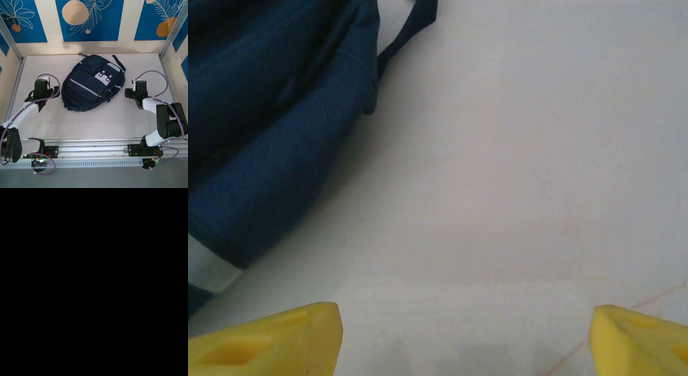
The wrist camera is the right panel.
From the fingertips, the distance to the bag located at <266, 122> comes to 10.3 centimeters.
